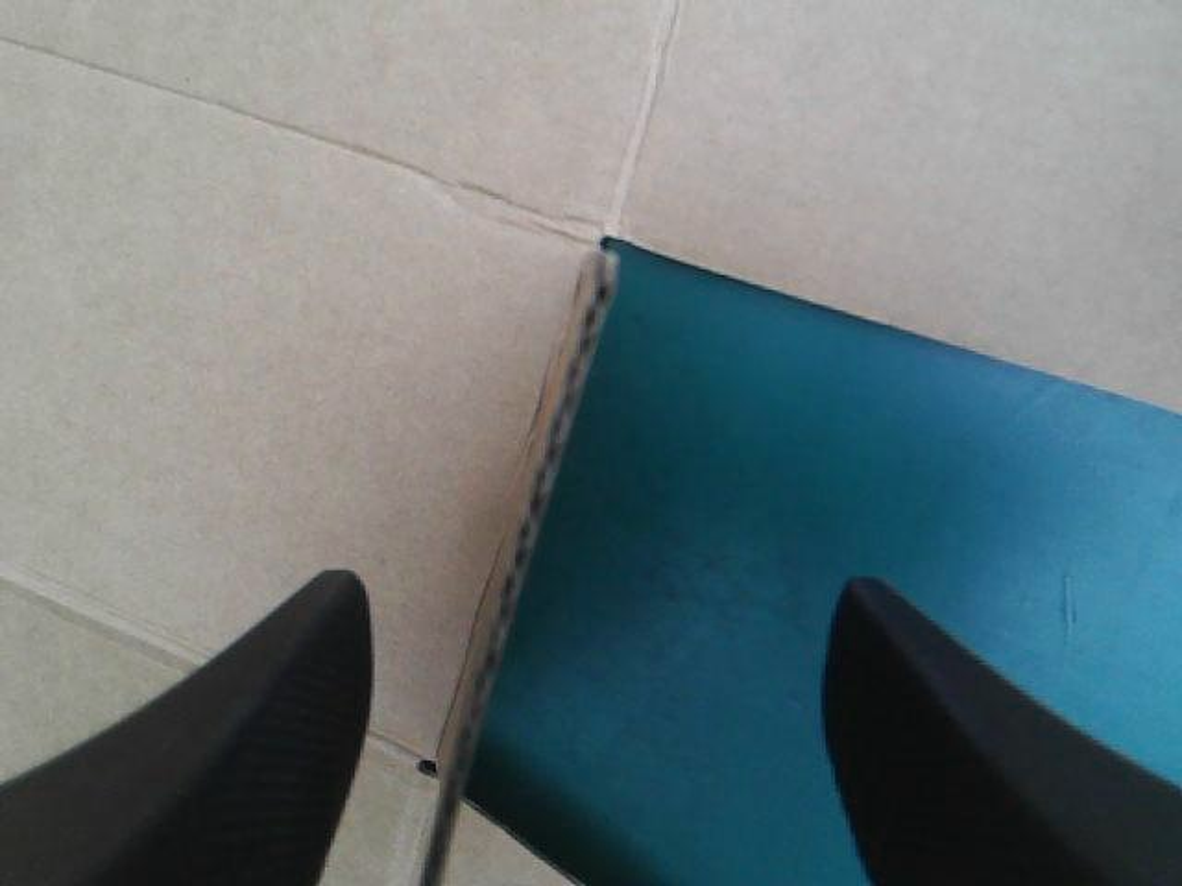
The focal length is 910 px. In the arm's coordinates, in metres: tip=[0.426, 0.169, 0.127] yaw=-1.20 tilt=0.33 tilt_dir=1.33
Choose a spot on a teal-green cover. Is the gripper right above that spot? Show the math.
Teal-green cover: pixel (774, 478)
Going straight down, the gripper lands at: (656, 546)
Error right in the picture: about 0.020 m
Error up in the picture: about 0.015 m
Picture right, in the arm's axes = (cos(yaw), sin(yaw)) = (cos(-1.20), sin(-1.20)) = (0.362, -0.932)
Picture up, in the arm's axes = (-sin(yaw), cos(yaw)) = (0.932, 0.362)
Move = error right * picture right + error up * picture up = 0.020 * (0.362, -0.932) + 0.015 * (0.932, 0.362) = (0.021, -0.013) m
New position = tip + move = (0.426, 0.169) + (0.021, -0.013) = (0.447, 0.156) m
Distance to move = sqrt(0.021^2 + (-0.013)^2) = 0.025 m
Lined up (within 0.02 m)? 0.025 >= 0.02, so no
